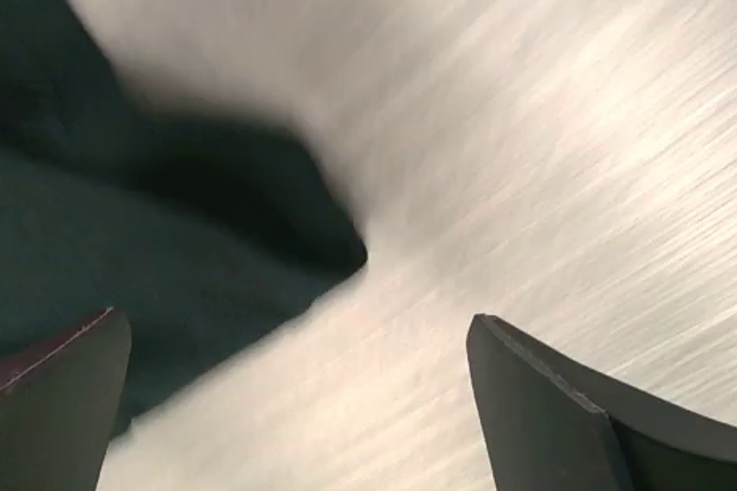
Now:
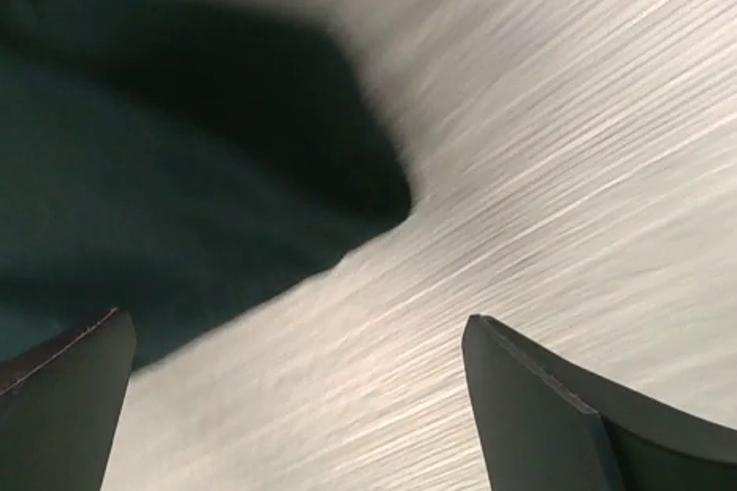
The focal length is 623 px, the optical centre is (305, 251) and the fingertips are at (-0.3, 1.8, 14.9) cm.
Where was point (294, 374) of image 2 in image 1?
[278, 409]
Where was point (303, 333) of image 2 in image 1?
[283, 372]
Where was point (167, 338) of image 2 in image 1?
[167, 382]
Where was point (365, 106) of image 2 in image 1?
[325, 185]
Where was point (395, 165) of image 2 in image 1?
[351, 228]
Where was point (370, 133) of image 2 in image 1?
[329, 205]
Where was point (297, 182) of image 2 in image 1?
[271, 246]
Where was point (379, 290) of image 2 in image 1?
[344, 330]
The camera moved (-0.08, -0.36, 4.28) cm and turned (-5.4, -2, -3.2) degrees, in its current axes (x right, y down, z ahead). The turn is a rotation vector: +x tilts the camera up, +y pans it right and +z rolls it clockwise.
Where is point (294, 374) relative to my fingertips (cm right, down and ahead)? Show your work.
Same point in image 1: (278, 409)
Lens distortion: small
Without the rotation = (278, 409) rotated by (5.4, 2, 3.2) degrees = (293, 347)
Parallax in y = 347 - 374 = -27 px
Pixels from centre = 347 - 251 = 96 px
Depth = (focal length * move down - pixels from centre * move ahead) / parallax = (623 * (-0.36) - 96 * 4.28) / (-27) = (-224.28 - 410.88) / (-27) = -635.16 / (-27) = 23.5 cm
Right of the camera = (x - centre x) * depth / focal length = (294 - 305) * 23.5 / 623 = -0.4 cm
Down from the camera = (y - centre y) * depth / focal length = (374 - 251) * 23.5 / 623 = 4.6 cm
Offset = (right, down, depth) - fingertips = (-0.4, 4.6, 23.5) - (-0.3, 1.8, 14.9) = (-0.1, 2.8, 8.6) cm
Between the fingers? no
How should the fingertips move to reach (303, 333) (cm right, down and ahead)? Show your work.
Same point in image 1: (283, 372)
Lens distortion: small
Without the rotation = (283, 372) rotated by (5.4, 2, 3.2) degrees = (300, 311)
Parallax in y = 311 - 333 = -22 px
Pixels from centre = 311 - 251 = 60 px
Depth = (focal length * move down - pixels from centre * move ahead) / parallax = (623 * (-0.36) - 60 * 4.28) / (-22) = (-224.28 - 256.8) / (-22) = -481.08 / (-22) = 21.9 cm
Right of the camera = (x - centre x) * depth / focal length = (303 - 305) * 21.9 / 623 = -0.1 cm
Down from the camera = (y - centre y) * depth / focal length = (333 - 251) * 21.9 / 623 = 2.9 cm
Offset = (right, down, depth) - fingertips = (-0.1, 2.9, 21.9) - (-0.3, 1.8, 14.9) = (0.2, 1.1, 7.0) cm
Between the fingers? no
